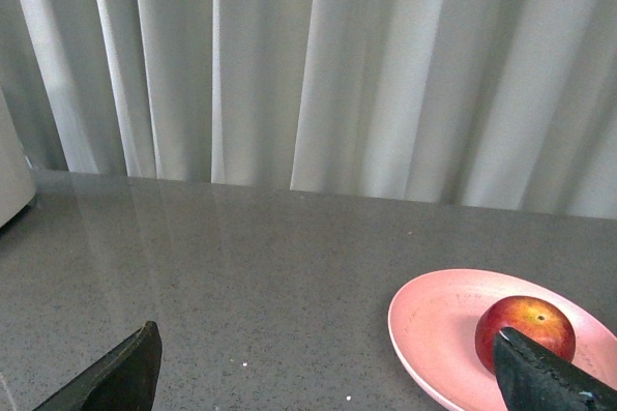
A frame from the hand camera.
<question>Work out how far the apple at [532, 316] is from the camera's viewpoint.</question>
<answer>Approximately 14.2 inches.</answer>
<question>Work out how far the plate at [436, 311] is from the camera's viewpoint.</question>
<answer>Approximately 18.6 inches.</answer>
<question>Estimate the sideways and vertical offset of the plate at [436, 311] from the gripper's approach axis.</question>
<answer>Right by 6.5 inches, down by 8.8 inches.</answer>
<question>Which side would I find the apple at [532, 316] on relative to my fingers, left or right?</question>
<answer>Right.</answer>
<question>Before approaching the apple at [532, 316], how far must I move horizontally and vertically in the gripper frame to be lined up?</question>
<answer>Right by 8.3 inches, down by 6.3 inches.</answer>
